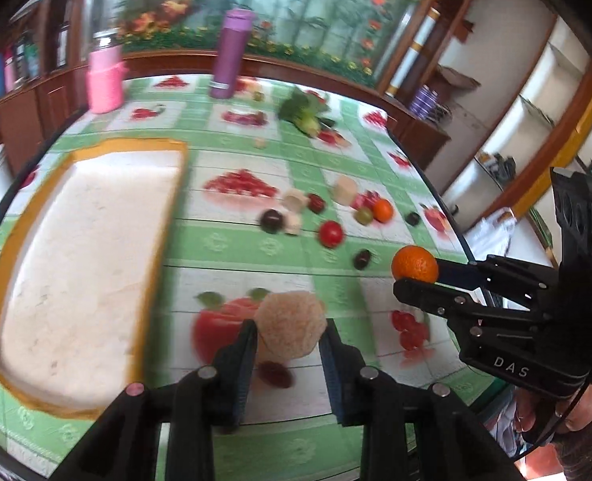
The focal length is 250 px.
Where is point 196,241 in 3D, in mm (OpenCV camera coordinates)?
(-99, 0, 232)

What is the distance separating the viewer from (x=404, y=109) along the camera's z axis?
127.9 centimetres

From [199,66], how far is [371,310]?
4.284 feet

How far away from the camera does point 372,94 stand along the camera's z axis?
4.019 ft

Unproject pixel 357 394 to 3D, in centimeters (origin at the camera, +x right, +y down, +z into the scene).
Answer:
(2.1, 5.0, 6.7)

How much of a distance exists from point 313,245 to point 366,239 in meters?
0.08

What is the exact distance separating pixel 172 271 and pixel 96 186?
6.79 inches

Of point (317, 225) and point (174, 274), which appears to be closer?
point (174, 274)

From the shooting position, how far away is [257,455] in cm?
12.9

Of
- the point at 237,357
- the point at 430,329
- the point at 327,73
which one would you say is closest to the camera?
the point at 237,357

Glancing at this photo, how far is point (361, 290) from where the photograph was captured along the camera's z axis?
26.2 centimetres

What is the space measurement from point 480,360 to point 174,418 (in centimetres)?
12.7

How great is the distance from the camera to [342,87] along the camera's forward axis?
118.0cm

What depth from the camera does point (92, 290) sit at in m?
0.16

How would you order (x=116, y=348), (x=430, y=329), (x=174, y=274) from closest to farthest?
(x=116, y=348) → (x=174, y=274) → (x=430, y=329)

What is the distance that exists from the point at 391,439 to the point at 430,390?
28 mm

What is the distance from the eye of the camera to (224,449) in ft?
0.41

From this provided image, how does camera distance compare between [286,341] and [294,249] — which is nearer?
[286,341]

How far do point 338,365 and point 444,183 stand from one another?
1802mm

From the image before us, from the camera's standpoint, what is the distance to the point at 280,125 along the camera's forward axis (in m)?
0.45

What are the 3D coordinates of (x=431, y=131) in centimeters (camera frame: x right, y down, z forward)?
(89.4, -73.9, 132.2)

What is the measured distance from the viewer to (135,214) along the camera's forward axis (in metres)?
0.22

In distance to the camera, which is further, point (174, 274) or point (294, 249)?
point (294, 249)
